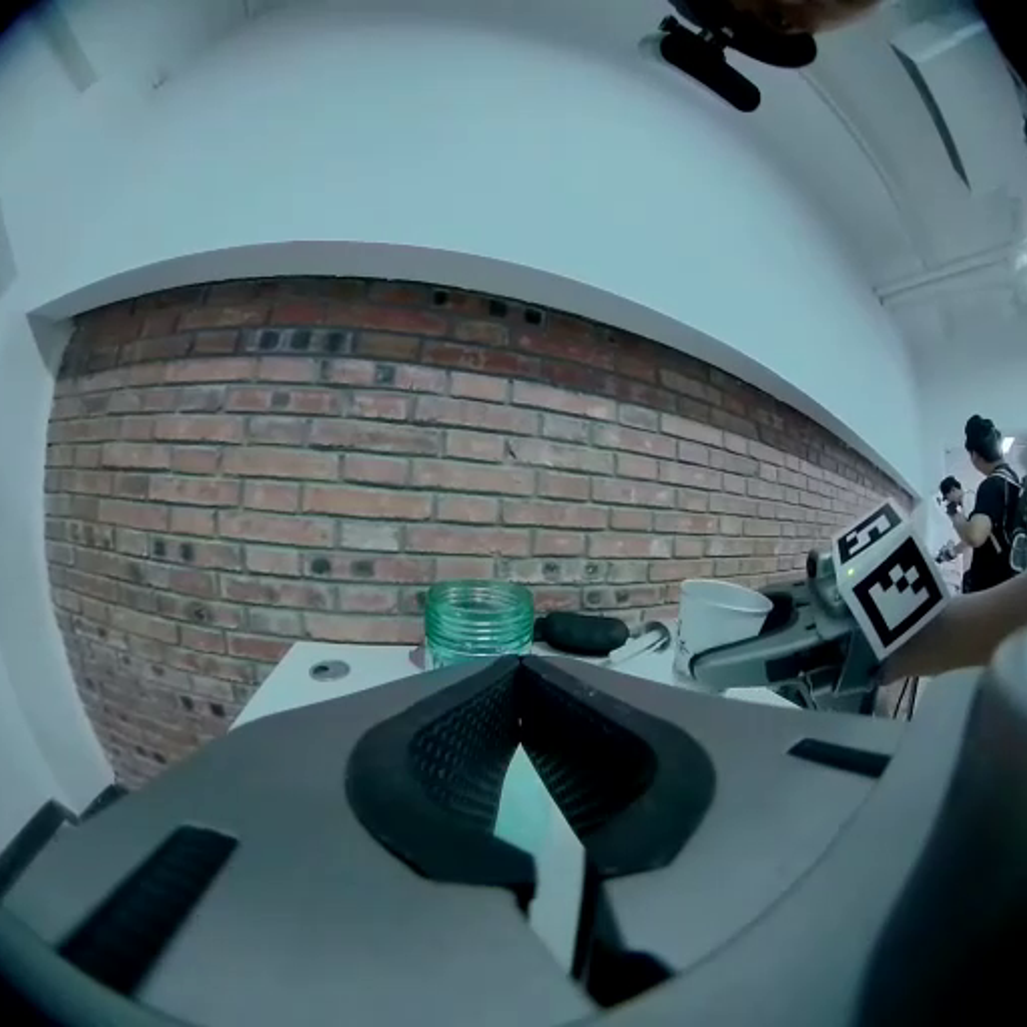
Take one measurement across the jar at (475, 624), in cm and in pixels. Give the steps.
Real span ≈ 5.8 cm
Edge pixels: (424, 624), (532, 624)
Span in the image = 532 - 424 = 108 px
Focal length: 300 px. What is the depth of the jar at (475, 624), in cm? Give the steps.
Distance = focal length × real span / span in the image = 300 × 5.8 / 108 = 16.1 cm
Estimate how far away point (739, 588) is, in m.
0.234
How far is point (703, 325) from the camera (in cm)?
52.5
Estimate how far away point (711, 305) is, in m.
0.533
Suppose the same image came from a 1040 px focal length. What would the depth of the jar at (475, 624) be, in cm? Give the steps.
Distance = focal length × real span / span in the image = 1040 × 5.8 / 108 = 55.9 cm
